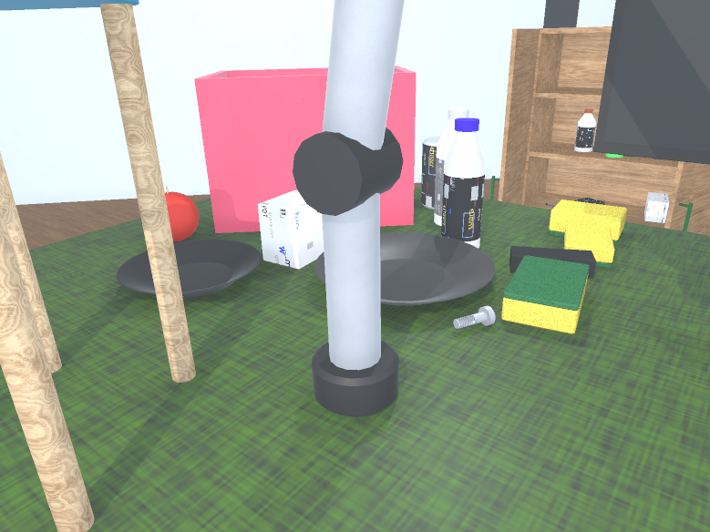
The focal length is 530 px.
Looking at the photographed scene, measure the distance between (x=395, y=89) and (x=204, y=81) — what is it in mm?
259

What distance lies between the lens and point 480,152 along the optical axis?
2.172 ft

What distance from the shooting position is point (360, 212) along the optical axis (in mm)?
352

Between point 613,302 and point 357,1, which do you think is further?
point 613,302

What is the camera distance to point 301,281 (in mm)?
630

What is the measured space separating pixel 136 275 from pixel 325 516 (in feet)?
1.36

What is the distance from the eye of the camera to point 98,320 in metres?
0.56

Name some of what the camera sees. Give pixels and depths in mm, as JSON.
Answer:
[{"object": "sponge", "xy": [546, 293], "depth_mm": 515}, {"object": "plate", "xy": [195, 267], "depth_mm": 668}, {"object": "bottle", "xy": [464, 184], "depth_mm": 666}]

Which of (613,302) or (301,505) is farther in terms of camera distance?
(613,302)

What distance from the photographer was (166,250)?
405mm

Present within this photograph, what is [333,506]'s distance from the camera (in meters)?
0.33

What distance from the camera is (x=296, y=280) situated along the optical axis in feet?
2.08

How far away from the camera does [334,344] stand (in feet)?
1.31

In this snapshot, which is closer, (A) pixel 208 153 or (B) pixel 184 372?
(B) pixel 184 372

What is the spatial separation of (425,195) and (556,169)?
1549 millimetres

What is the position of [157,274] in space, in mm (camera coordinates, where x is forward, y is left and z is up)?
(411, 153, -7)

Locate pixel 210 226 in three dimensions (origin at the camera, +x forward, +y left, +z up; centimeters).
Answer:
(82.8, 22.5, 6.2)

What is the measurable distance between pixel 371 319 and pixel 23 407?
218mm
